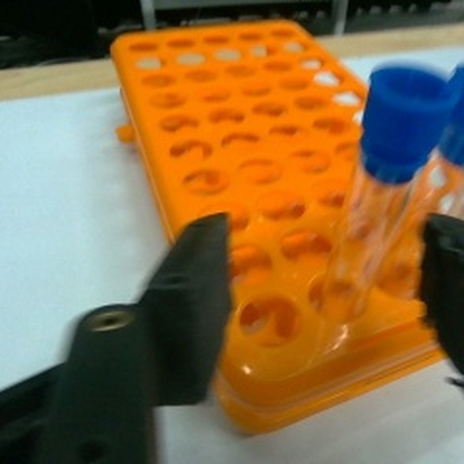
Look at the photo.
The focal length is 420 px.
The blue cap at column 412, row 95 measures 14 mm across.
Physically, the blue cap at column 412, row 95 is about 22 mm in length.
